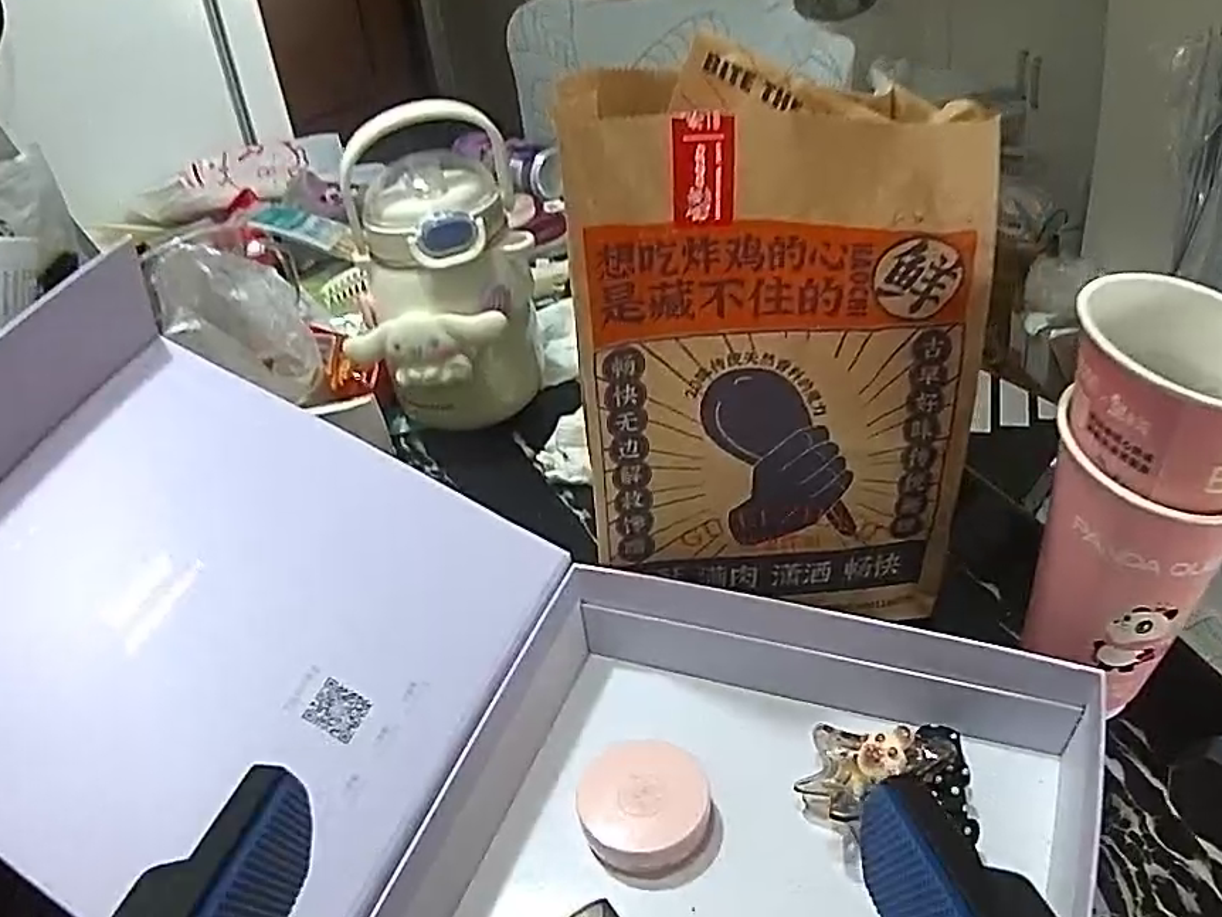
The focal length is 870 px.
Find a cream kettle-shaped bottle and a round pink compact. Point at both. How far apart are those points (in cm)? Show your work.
Cream kettle-shaped bottle: pixel (438, 284), depth ≈ 44.9 cm
Round pink compact: pixel (642, 802), depth ≈ 31.0 cm
Gap in the image plane ≈ 25.5 cm
Depth gap = 44.9 − 31.0 = 13.9 cm
Distance = √(gap in the image plane² + depth gap²) = √(25.5² + 13.9²) = 29.0 cm
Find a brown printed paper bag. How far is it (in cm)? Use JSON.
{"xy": [773, 353], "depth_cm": 29.8}
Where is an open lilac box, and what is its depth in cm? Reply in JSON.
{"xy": [807, 645], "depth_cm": 33.6}
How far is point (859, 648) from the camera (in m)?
0.325
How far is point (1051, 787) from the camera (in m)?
0.306
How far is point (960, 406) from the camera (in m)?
0.306
